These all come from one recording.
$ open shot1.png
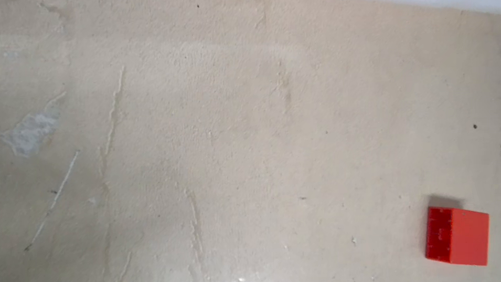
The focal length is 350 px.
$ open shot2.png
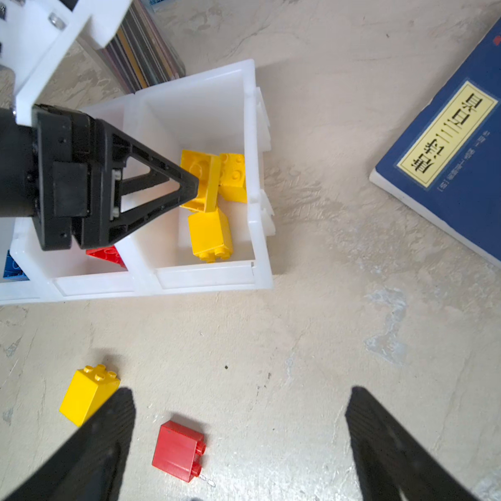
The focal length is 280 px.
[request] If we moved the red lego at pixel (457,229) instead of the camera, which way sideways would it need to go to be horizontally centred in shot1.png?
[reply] Left
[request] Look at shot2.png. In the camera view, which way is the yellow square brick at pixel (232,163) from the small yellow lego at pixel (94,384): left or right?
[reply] Right
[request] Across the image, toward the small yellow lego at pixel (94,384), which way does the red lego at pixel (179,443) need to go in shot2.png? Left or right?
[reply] Left
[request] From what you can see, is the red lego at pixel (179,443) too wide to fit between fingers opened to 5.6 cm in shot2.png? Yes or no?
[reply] No
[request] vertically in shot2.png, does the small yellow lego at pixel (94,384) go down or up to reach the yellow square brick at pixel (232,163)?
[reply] Up
